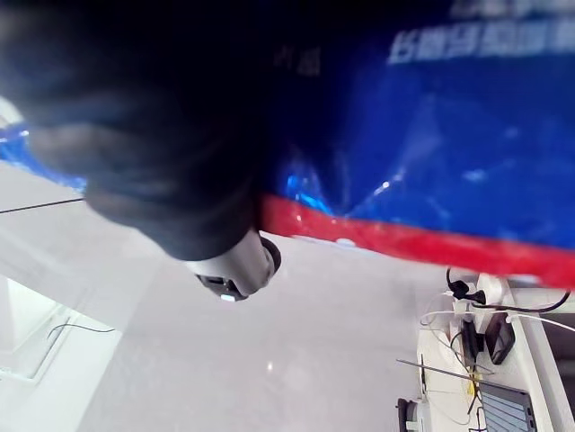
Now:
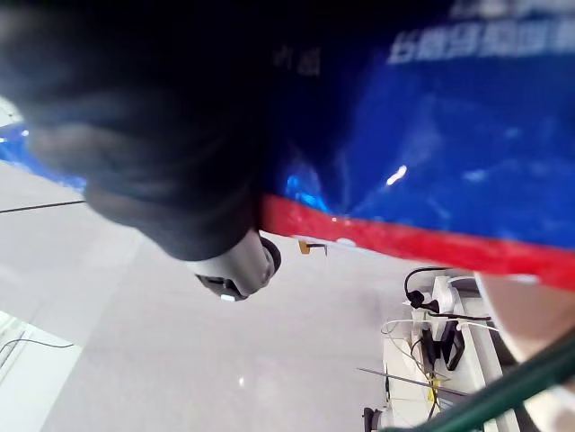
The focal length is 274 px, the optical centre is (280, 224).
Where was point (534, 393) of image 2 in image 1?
out of view
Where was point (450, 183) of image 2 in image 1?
on the gripper
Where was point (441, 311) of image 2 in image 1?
[488, 303]
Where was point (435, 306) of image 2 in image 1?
[480, 297]
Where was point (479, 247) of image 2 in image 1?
on the gripper
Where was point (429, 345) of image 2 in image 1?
[471, 337]
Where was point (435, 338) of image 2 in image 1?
[478, 331]
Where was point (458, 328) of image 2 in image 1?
[508, 320]
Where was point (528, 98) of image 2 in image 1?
on the gripper
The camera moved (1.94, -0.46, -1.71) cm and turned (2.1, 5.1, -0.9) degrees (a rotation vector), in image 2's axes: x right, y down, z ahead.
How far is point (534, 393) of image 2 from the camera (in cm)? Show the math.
Same point in image 1: out of view, so can't triangulate
Depth ~ 7.8 cm
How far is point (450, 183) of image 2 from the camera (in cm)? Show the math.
Same point in image 1: it moves with the camera, so can't triangulate
Depth ~ 6.4 cm
